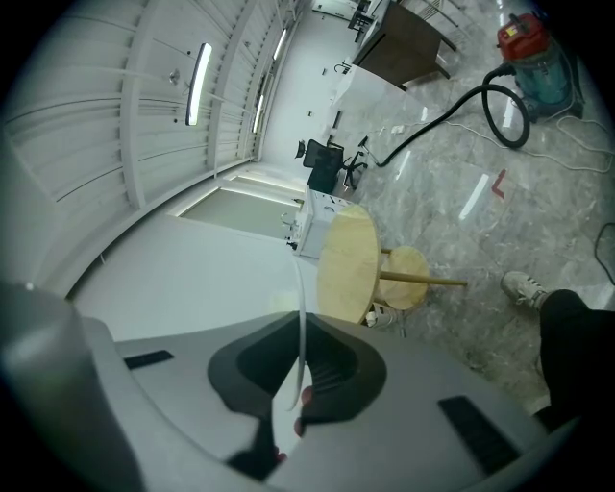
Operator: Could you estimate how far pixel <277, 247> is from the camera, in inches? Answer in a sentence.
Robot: Pixel <277, 247> sits 60.4 inches from the camera.
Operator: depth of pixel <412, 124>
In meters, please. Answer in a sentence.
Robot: Relative to the camera, pixel <412, 124> sits at a depth of 1.030 meters.
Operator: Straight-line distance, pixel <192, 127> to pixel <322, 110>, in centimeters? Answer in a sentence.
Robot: The vector from pixel <192, 127> to pixel <322, 110> has a length of 411.1 centimeters.
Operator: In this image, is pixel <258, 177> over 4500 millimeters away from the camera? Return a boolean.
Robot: False
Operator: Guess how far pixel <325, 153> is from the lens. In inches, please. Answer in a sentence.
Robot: Along the camera's viewing axis, pixel <325, 153> is 88.6 inches out.
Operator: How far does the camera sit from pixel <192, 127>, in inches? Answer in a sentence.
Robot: The camera sees pixel <192, 127> at a depth of 63.8 inches.
